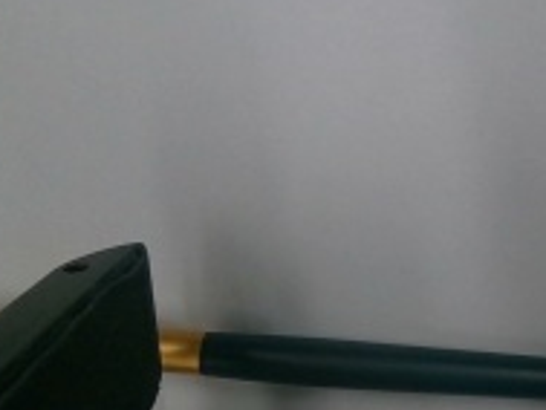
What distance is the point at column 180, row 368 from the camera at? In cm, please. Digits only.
11.2
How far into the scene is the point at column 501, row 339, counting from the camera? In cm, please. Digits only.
10.3
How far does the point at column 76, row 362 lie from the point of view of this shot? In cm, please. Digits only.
6.8
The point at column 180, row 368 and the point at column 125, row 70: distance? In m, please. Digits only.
0.054
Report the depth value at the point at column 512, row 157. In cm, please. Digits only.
10.4
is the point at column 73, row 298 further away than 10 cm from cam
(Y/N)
N.
